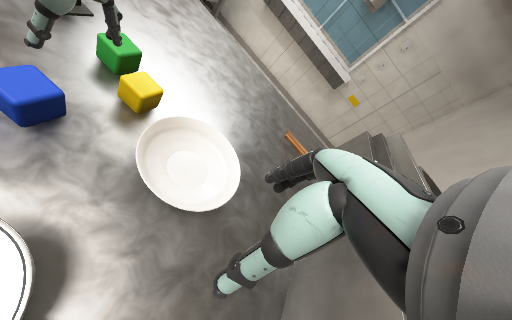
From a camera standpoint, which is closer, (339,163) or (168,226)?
(339,163)

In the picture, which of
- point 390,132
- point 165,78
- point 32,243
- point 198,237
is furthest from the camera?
point 390,132

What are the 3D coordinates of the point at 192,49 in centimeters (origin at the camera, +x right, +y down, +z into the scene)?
(-24.6, -42.9, 69.8)

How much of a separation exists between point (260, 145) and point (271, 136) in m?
0.103

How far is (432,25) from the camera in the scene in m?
2.266

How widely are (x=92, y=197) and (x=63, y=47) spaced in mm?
355

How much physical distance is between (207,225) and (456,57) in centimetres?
364.0

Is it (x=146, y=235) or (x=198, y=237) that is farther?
(x=198, y=237)

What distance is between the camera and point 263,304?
0.417 metres

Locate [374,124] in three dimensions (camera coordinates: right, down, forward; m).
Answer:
(2.060, -0.617, 3.126)

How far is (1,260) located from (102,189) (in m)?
0.156

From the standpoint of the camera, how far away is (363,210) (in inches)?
2.33

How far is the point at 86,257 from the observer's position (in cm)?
27.7

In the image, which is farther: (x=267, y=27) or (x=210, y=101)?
(x=267, y=27)

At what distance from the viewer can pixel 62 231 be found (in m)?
0.274

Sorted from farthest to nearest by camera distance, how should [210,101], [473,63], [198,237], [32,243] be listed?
[473,63], [210,101], [198,237], [32,243]

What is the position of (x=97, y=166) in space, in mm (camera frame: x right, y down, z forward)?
(-298, 12, 338)

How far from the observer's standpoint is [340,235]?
0.072m

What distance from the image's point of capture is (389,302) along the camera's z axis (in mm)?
306

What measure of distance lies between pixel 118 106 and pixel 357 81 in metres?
3.342

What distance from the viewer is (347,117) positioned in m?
3.233

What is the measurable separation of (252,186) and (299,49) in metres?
3.132

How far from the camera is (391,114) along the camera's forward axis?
295.0cm
